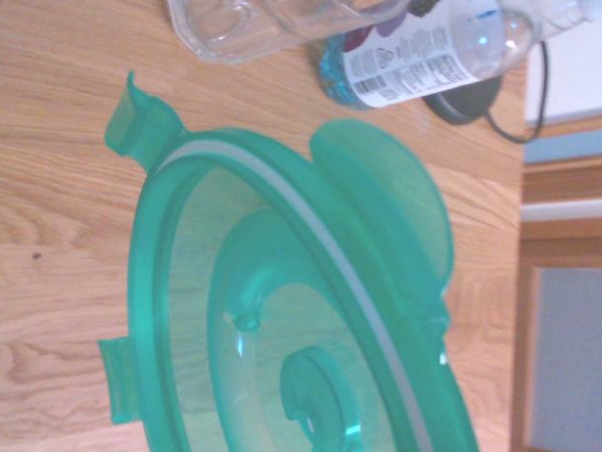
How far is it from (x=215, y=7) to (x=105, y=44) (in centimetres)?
7.0

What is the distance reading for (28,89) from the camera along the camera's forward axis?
32.1 centimetres

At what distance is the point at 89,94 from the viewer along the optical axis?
0.342 meters

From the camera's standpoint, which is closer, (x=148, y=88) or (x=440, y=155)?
(x=148, y=88)

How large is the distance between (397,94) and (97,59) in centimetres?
20.0

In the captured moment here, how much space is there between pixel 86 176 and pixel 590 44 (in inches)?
27.05

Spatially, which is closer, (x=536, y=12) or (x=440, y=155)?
(x=536, y=12)

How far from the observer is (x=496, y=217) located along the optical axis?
66.3cm

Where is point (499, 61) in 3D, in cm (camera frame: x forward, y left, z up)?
(36.2, -12.1, 10.0)

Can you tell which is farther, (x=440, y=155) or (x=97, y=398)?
(x=440, y=155)

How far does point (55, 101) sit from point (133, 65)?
0.178 ft

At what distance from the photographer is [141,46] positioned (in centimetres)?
36.5

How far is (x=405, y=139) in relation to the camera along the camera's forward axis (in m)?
0.553

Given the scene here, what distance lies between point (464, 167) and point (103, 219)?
40.0 cm

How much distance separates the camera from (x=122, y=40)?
0.358m

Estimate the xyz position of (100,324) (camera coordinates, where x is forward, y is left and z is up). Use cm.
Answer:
(34.4, 11.5, -5.7)

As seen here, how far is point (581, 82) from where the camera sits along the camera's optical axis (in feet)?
2.658

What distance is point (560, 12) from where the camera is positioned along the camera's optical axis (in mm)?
336

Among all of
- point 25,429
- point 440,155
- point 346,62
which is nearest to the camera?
point 25,429

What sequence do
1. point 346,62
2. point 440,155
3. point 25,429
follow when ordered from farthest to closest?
1. point 440,155
2. point 346,62
3. point 25,429

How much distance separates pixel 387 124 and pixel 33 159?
31.2cm

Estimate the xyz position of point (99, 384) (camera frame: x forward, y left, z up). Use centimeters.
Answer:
(34.4, 11.6, -9.1)

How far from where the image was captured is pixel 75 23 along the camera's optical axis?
339mm
